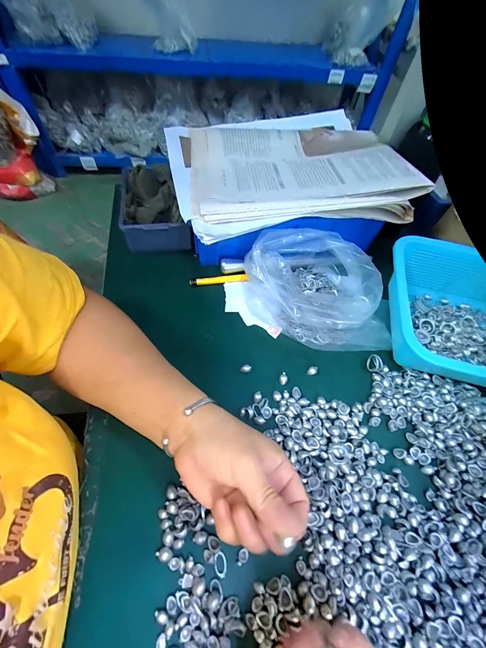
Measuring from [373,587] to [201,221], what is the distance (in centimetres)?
37.5

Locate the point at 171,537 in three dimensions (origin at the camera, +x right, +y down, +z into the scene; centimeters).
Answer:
(-6.2, 18.4, 23.0)

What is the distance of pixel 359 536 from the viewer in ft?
0.774

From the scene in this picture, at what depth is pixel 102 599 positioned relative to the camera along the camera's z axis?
0.210 metres

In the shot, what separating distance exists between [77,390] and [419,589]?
1.122 feet

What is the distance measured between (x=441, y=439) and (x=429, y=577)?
123mm

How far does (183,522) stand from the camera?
23.5 centimetres

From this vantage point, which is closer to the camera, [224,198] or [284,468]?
[284,468]

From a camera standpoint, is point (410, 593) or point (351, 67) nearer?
point (410, 593)

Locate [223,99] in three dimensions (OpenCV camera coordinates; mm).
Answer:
(-106, -1252, 1491)

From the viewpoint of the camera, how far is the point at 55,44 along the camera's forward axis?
169.9 centimetres

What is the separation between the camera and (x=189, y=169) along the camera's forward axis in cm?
37.2

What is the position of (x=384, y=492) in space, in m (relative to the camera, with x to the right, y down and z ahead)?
(0.137, 0.163, 0.259)

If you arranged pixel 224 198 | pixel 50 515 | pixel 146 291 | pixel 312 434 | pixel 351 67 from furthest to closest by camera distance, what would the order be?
pixel 351 67, pixel 146 291, pixel 224 198, pixel 312 434, pixel 50 515

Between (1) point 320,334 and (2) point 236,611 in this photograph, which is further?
(1) point 320,334

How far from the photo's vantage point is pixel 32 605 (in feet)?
0.529

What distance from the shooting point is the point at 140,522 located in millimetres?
238

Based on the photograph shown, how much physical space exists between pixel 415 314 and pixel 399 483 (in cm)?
21.8

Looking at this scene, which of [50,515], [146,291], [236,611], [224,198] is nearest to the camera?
[50,515]

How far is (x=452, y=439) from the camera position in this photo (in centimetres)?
28.7

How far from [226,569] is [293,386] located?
0.176 m

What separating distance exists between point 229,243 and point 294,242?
0.294ft

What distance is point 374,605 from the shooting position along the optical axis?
0.211 metres
